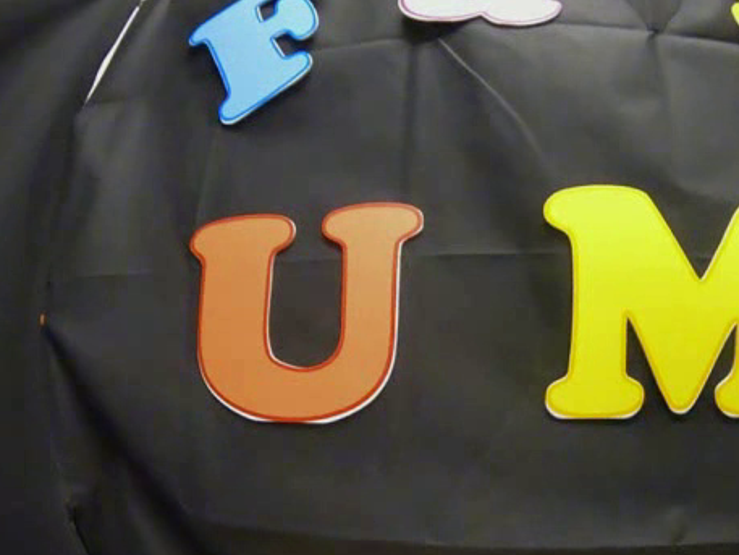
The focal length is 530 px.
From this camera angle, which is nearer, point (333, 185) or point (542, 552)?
point (542, 552)

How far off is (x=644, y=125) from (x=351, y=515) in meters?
0.669

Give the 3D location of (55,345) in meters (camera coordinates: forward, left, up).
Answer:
(0.748, 0.538, -0.084)

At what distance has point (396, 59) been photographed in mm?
696

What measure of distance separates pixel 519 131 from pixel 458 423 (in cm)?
41.7

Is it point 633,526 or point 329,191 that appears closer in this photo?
point 633,526

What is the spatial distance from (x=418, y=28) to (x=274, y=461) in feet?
2.366

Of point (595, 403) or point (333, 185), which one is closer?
point (595, 403)

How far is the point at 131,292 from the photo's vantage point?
0.729 m

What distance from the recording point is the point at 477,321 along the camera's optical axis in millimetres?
574

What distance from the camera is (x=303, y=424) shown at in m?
0.610

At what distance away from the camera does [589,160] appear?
1.900 ft

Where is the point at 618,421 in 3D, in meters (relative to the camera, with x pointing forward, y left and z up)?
(0.490, -0.271, -0.172)

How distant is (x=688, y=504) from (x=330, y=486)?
432 millimetres

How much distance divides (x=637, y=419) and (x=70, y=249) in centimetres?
89.0

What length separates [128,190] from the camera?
2.523ft

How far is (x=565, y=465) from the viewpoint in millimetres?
495

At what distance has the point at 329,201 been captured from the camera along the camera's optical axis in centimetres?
67.4

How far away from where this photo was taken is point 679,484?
44.3 cm

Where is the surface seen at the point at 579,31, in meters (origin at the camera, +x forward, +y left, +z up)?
(0.624, -0.262, 0.428)

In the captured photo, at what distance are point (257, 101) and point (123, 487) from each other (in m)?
0.691
